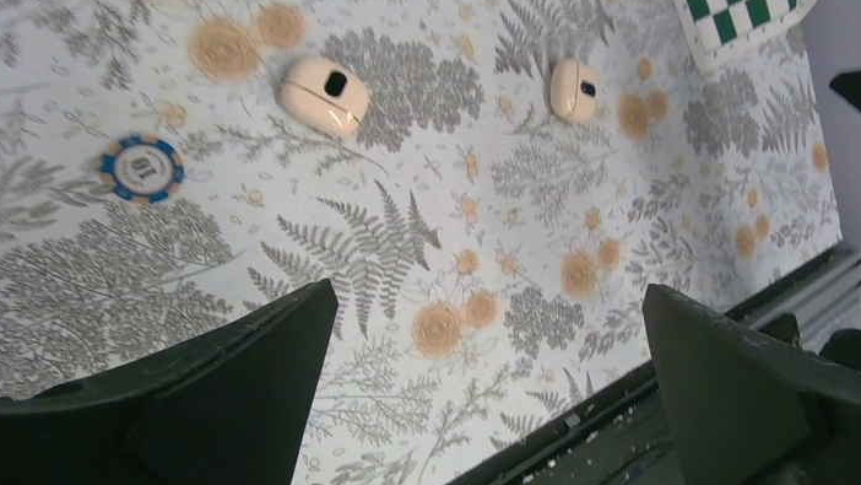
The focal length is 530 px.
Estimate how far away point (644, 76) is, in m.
0.538
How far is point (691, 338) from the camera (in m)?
0.115
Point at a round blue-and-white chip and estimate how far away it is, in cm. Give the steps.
Pixel: (142, 170)
Opposite edges: (142, 135), (142, 203)
Size in pixels = 203 − 135 = 68 px
Actual size ≈ 3.9 cm
Distance from the camera = focal length × actual size / size in pixels = 530 × 3.9 / 68 = 30.4 cm
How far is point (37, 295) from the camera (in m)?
0.276
